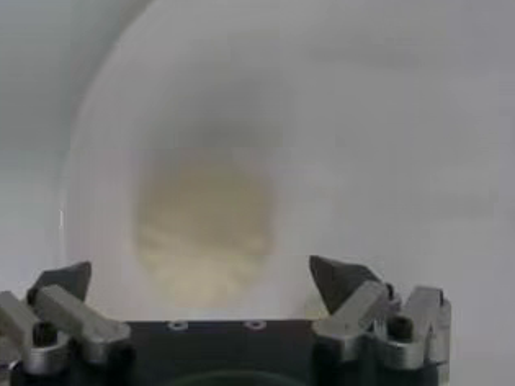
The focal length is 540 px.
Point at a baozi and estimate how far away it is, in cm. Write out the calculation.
Position in the image: (206, 226)
Endpoints: (204, 162), (204, 305)
Size in the image = 305 - 162 = 143 px
Physical size ≈ 8.4 cm
Distance from the camera = focal length · physical size / size in the image = 540 · 8.4 / 143 = 31.7 cm
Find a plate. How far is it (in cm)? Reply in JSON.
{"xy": [388, 84], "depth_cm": 31.3}
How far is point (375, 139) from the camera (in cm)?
31.7
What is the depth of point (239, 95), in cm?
30.6
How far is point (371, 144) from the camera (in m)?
0.317
